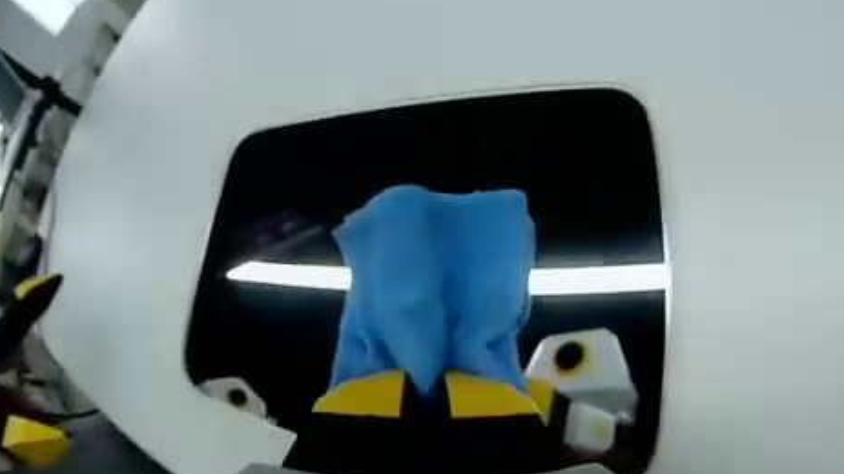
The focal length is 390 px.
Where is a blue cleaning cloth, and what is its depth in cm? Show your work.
Pixel: (440, 261)
Endpoints: (351, 288), (526, 292)
Apparent size = √((526 - 351)² + (292 - 288)²) = 175 px
Physical size ≈ 5.5 cm
Depth = focal length × physical size / apparent size = 390 × 5.5 / 175 = 12.3 cm
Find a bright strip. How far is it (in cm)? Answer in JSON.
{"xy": [649, 276], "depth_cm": 11.3}
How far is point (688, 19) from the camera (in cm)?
14.6
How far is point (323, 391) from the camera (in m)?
0.146
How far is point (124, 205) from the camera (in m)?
0.293
